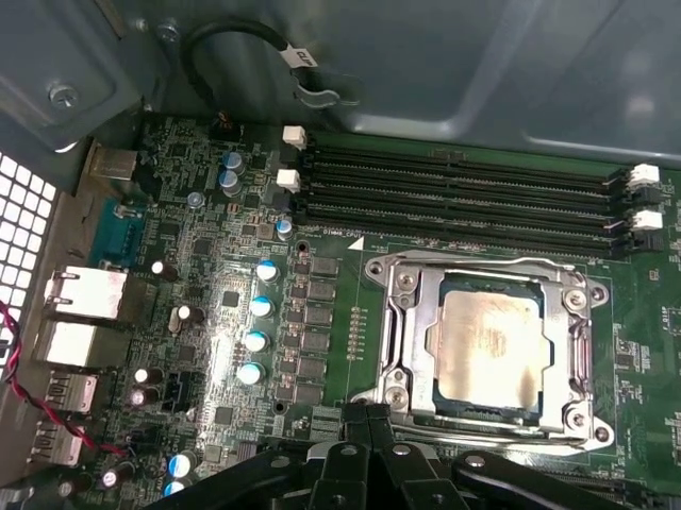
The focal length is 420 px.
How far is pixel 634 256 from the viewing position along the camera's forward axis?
182mm

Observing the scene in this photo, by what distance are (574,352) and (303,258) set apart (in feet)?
0.378

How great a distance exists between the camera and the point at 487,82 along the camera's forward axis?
6.16 inches

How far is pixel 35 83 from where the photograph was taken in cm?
11.5

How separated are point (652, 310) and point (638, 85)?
0.092m

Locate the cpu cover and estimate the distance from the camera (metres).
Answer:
(564, 352), 0.165 metres

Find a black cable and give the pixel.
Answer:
(249, 28)

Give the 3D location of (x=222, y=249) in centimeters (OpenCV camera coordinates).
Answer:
(-4.9, -0.5, 18.1)

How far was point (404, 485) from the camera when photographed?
0.091 m

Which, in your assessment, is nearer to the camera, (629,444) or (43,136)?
(43,136)

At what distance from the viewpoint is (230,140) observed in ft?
0.635

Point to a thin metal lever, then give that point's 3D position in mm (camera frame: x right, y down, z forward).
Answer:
(500, 438), at (62, 69, 161)

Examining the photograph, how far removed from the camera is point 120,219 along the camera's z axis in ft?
0.578

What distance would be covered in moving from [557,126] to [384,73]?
0.077 m

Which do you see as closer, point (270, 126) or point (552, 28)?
point (552, 28)

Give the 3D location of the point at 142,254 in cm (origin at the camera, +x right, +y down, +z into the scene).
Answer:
(-8.4, -0.2, 18.0)

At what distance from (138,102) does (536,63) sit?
13.8cm

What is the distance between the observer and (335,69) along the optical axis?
0.163 metres

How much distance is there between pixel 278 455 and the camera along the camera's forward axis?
0.106 meters

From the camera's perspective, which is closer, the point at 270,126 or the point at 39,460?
the point at 39,460
